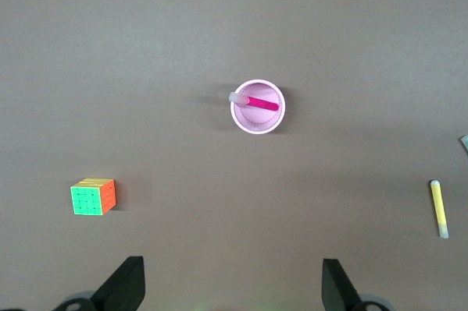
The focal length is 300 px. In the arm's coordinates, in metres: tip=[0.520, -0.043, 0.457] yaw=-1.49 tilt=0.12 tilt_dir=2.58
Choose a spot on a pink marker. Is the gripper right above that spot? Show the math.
Pink marker: at (244, 100)
Where the gripper would land: (262, 151)
Offset right in the picture ~ -0.026 m
Offset up in the picture ~ 0.101 m
Picture right, in the arm's axes = (cos(yaw), sin(yaw)) = (cos(-1.49), sin(-1.49)) = (0.081, -0.997)
Picture up, in the arm's axes = (-sin(yaw), cos(yaw)) = (0.997, 0.081)
Move = offset right * picture right + offset up * picture up = -0.026 * (0.081, -0.997) + 0.101 * (0.997, 0.081) = (0.099, 0.034) m
Goal = tip + move = (0.520, -0.043) + (0.099, 0.034) = (0.619, -0.009) m
Length of the move = sqrt(0.099**2 + 0.034**2) = 0.105 m
Lined up (within 0.02 m)? 0.105 >= 0.02, so no
